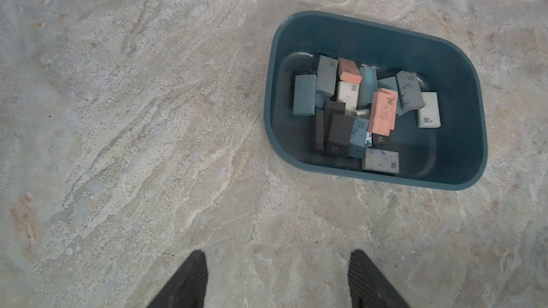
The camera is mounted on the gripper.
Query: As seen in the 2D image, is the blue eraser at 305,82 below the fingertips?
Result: no
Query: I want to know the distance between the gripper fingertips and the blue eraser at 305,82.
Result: 8.6 inches
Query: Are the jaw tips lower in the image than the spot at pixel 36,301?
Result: no
